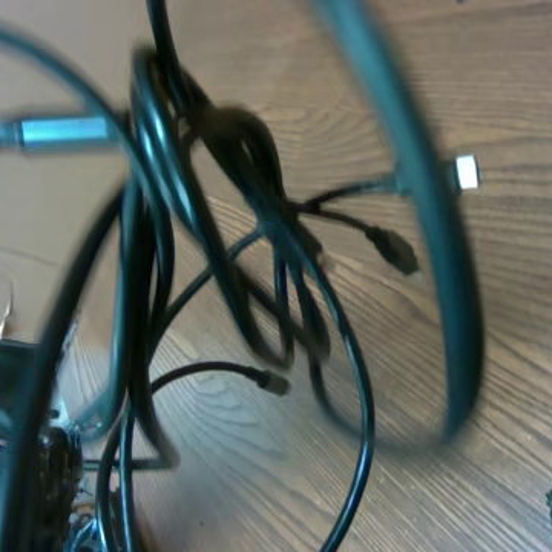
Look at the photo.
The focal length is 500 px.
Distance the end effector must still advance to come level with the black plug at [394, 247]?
10.7 inches

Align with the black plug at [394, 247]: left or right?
right

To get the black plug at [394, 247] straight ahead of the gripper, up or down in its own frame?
down

